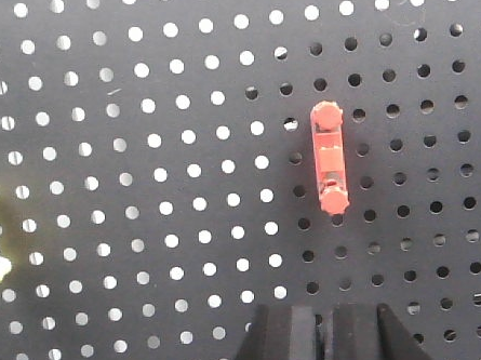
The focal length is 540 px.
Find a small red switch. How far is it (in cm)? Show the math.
Pixel: (330, 172)
Endpoints: (325, 100), (333, 214)
Size in the image = sqrt((333 - 325)^2 + (214 - 100)^2) = 114 px
Actual size: about 4.9 cm
Distance = focal length * actual size / size in the image = 540 * 4.9 / 114 = 23.2 cm
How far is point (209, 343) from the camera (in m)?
0.267
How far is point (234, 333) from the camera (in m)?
0.267
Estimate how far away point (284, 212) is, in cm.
26.1
